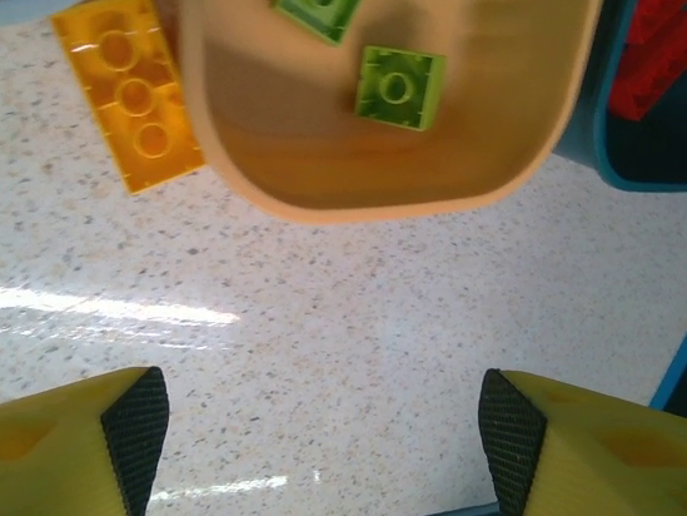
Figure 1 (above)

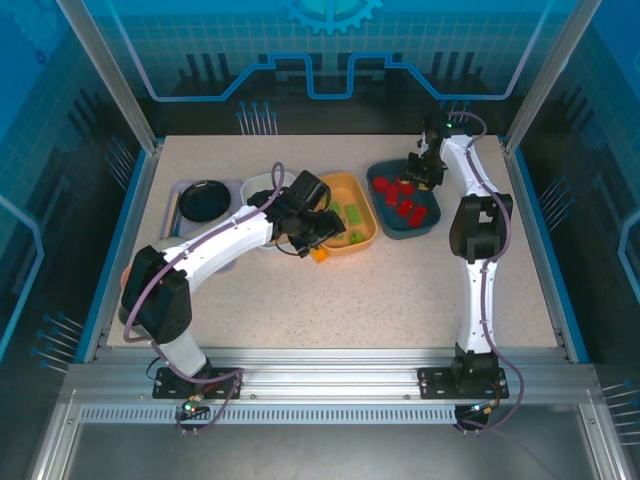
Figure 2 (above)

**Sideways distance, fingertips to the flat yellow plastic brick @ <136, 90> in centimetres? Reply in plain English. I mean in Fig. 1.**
For the flat yellow plastic brick @ <136, 90>: 6.5 cm to the left.

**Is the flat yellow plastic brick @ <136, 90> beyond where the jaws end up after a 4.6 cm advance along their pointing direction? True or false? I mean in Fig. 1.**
true

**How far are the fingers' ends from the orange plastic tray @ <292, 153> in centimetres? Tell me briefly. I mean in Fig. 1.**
Roughly 13.7 cm.

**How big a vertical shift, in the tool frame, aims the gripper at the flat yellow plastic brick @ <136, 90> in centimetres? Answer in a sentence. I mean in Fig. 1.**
Nudge it 3.5 cm up.

